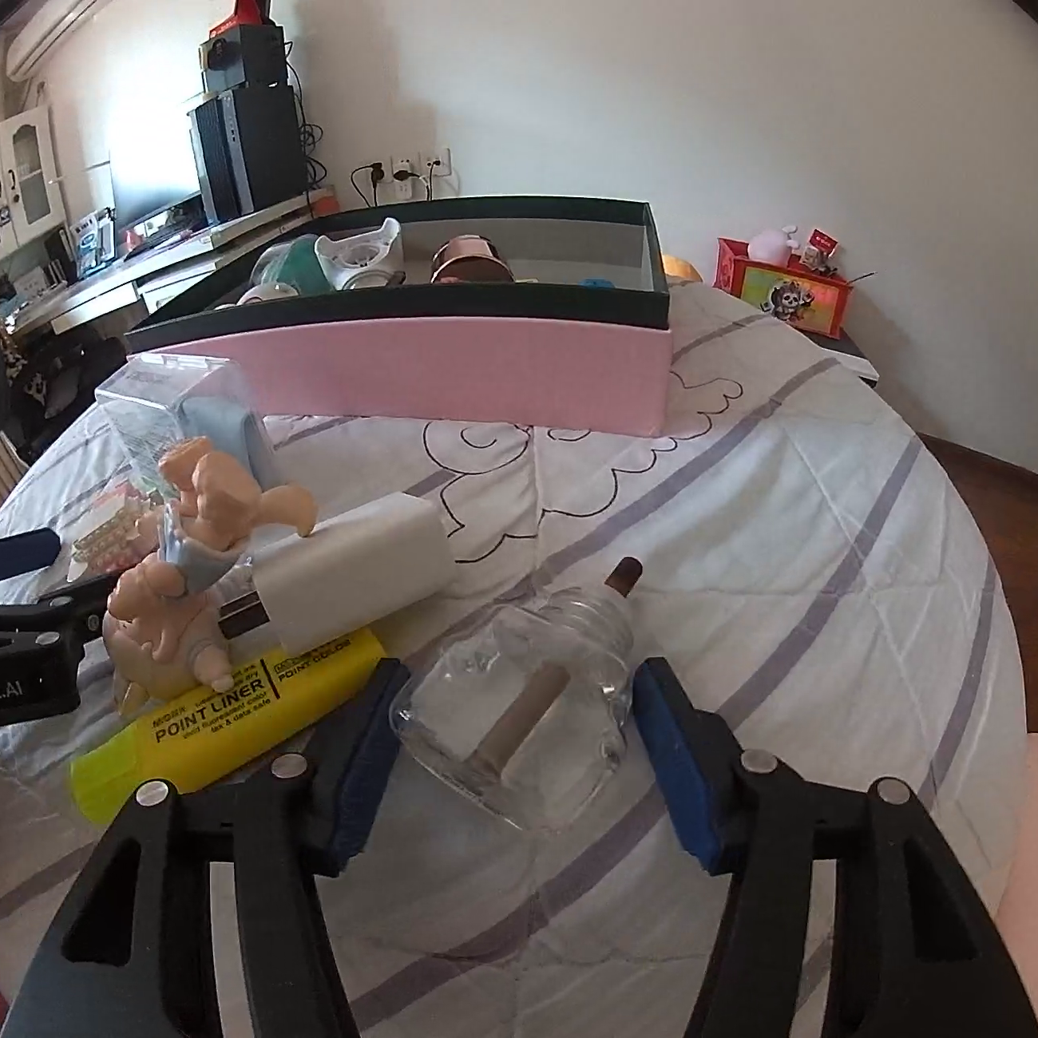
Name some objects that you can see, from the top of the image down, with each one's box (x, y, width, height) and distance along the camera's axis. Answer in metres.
white plastic object: [315, 217, 88, 73], 0.261 m
white plastic object: [747, 229, 47, 38], 0.925 m
clear plastic container: [250, 235, 82, 60], 0.261 m
red toy box: [715, 238, 138, 101], 0.950 m
white plastic object: [237, 282, 62, 23], 0.215 m
pink box: [160, 316, 512, 120], 0.177 m
clear plastic container: [95, 353, 185, 145], 0.128 m
small plastic figurine: [103, 437, 214, 278], 0.098 m
white plastic object: [252, 493, 204, 162], 0.114 m
clear plastic container: [391, 584, 242, 246], 0.101 m
yellow highlighter: [70, 628, 314, 197], 0.097 m

